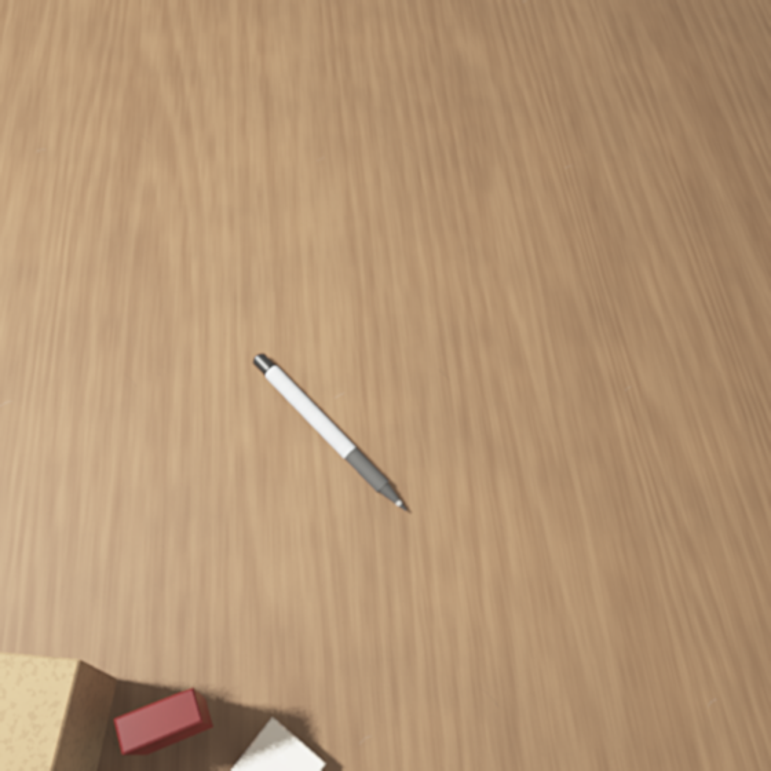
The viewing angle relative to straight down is 28°.
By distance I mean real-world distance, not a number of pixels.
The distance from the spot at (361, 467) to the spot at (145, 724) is 16 centimetres.
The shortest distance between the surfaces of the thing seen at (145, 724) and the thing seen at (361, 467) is 12 centimetres.
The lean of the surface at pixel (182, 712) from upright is 90°.
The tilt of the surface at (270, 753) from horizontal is 0°.
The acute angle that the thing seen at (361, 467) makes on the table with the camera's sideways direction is 46°.
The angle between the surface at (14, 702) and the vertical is 90°.
